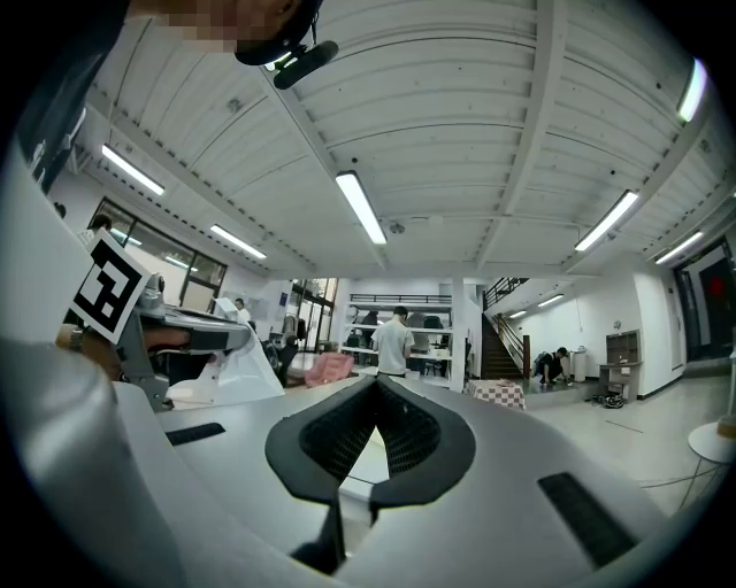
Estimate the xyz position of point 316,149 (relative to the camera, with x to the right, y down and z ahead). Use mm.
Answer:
(-530, -1263, 1216)

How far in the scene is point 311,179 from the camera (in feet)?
5.769

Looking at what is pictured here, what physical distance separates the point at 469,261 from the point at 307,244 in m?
3.246

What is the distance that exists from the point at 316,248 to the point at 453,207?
2637mm

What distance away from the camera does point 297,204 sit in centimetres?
218.4

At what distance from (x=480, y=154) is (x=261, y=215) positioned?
308.8 centimetres

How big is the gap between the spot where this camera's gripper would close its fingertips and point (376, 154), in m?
1.937

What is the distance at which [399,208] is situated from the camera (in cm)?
214.6

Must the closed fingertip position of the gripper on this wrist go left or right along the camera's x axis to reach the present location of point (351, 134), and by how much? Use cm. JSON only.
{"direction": "left", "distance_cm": 23.0}

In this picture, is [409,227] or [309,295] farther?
[309,295]

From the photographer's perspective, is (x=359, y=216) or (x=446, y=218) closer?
(x=359, y=216)

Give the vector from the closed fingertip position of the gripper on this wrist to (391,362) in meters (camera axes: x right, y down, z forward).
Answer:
(0.173, 0.750, 1.840)

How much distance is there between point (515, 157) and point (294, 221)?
3012 mm

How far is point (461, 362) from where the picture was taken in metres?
2.604

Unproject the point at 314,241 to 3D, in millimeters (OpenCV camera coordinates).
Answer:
(-1207, -1004, 3151)

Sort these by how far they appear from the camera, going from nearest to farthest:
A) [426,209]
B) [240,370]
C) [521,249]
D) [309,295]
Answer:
[240,370] → [426,209] → [521,249] → [309,295]

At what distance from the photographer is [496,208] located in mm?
1815

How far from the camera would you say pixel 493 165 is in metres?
1.298

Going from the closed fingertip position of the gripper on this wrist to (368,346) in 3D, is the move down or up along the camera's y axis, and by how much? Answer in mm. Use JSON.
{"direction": "down", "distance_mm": 925}

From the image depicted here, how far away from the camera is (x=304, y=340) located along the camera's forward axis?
19.173ft

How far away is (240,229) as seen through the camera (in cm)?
275.4

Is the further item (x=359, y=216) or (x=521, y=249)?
(x=521, y=249)

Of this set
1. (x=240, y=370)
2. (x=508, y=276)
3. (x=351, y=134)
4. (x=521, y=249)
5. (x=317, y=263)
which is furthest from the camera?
(x=317, y=263)

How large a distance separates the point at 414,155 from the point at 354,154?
1.921 ft

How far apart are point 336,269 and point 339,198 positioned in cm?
244.8

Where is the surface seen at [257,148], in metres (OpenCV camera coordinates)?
(-1.273, -1.540, 1.293)

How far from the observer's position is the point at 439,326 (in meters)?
2.751
